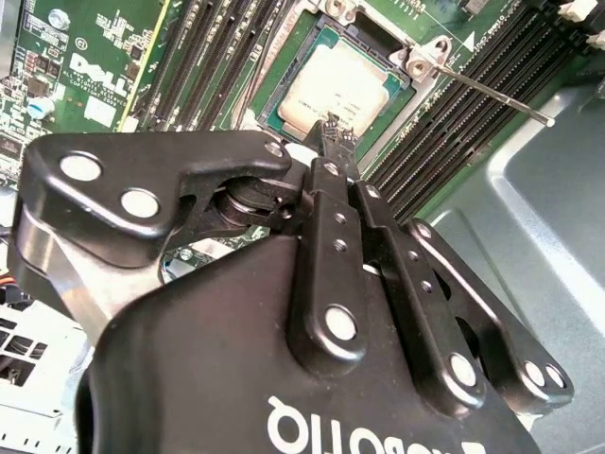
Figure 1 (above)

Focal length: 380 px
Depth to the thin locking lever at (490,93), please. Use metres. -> 0.134 meters
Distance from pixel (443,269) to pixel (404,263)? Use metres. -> 0.025 meters
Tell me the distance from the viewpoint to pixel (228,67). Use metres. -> 0.170 meters
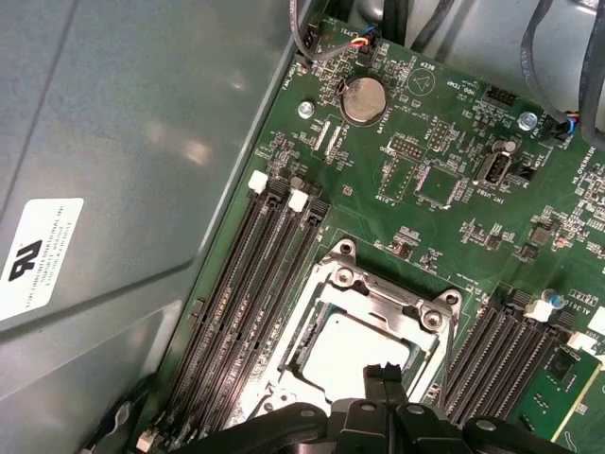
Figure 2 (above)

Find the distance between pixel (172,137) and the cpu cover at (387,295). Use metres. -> 0.116 meters
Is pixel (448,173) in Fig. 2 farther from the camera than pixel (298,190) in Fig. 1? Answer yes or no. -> yes
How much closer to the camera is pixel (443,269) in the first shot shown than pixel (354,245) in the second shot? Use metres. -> 0.066 meters
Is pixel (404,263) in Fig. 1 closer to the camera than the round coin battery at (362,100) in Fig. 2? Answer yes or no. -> yes
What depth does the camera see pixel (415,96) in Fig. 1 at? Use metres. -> 0.179 meters
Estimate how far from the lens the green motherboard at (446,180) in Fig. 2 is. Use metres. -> 0.172 meters
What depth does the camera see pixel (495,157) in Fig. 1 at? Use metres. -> 0.200 meters
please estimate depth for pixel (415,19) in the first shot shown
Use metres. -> 0.160 meters
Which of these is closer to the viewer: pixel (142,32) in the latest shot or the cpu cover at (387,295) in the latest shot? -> pixel (142,32) in the latest shot
